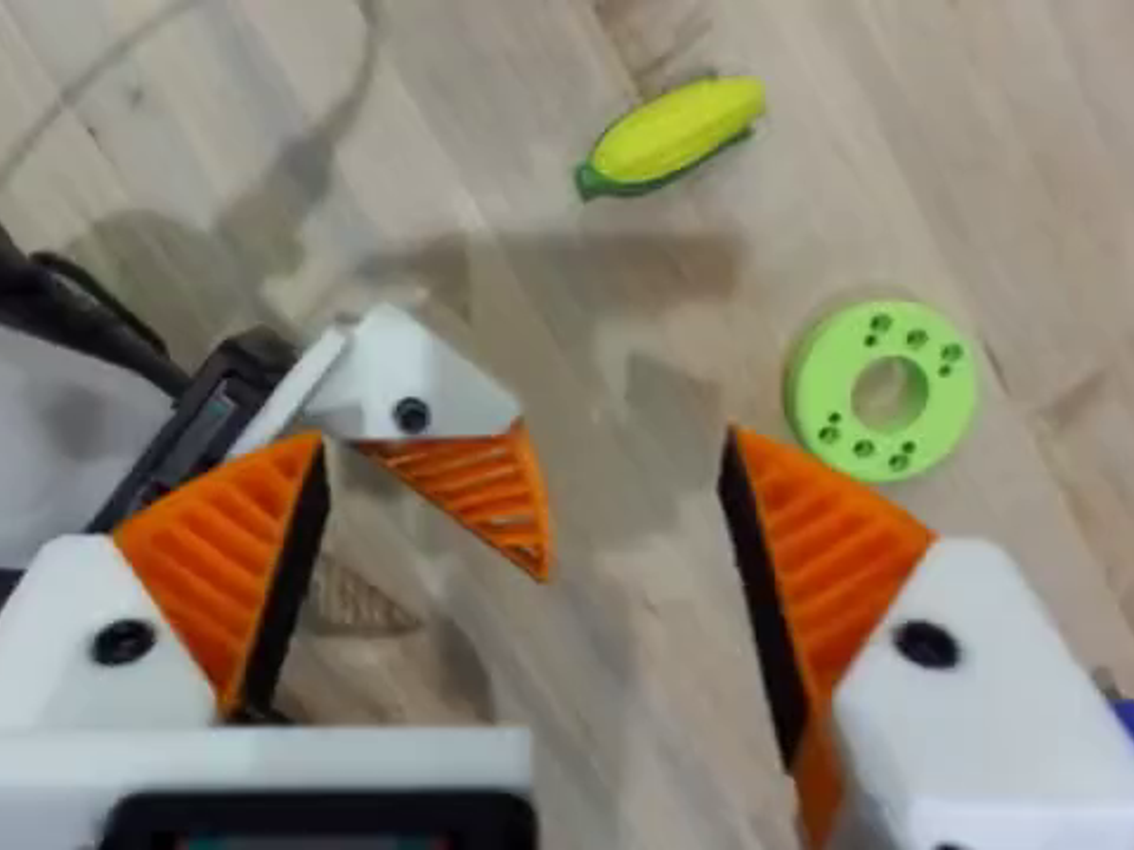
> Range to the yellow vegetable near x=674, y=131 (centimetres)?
37.8
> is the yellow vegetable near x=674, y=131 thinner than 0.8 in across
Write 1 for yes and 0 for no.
0
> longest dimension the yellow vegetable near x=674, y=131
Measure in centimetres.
9.4
